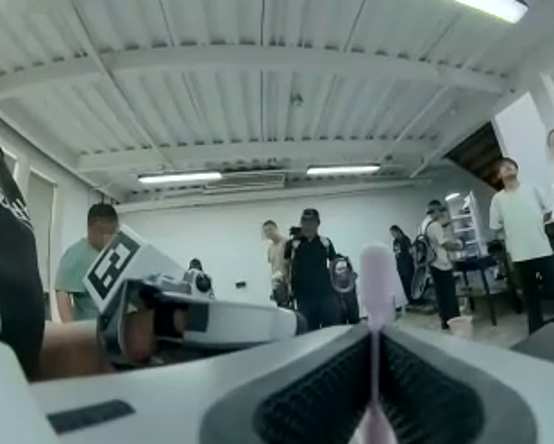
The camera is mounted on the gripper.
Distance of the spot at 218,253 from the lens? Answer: Looks like 183.4 in.
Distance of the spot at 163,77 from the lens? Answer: Looks like 90.2 in.
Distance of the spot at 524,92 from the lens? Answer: Looks like 71.7 in.
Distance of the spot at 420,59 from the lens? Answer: Looks like 79.6 in.
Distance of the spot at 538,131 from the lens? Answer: Looks like 74.6 in.
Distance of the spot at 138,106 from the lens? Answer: Looks like 104.7 in.
